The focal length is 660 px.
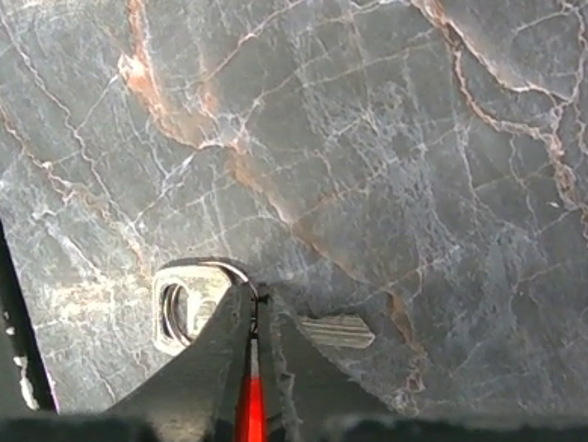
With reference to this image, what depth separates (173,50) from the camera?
14.7cm

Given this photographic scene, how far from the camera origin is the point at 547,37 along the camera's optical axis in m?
0.140

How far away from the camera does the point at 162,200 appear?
0.154 meters

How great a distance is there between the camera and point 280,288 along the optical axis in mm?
156

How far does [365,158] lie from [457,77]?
26 millimetres

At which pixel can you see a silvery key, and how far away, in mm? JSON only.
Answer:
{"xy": [185, 308], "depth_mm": 159}

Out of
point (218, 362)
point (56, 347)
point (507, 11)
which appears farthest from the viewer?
point (56, 347)

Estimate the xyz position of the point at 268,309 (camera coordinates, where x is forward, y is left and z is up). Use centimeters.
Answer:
(12.6, 0.5, -1.7)

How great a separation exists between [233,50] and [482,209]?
0.066 metres

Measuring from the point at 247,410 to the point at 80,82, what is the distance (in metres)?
0.096

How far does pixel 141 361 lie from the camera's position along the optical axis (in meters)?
0.162

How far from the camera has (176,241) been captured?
0.156 meters

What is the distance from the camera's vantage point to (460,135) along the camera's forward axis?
5.72 inches

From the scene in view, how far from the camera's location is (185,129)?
15.0 cm

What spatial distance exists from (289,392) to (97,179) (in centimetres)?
8.9

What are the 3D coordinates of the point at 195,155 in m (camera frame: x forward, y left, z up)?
(0.151, 0.023, 0.015)

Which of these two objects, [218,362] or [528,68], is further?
[528,68]

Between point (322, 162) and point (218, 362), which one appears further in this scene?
point (322, 162)
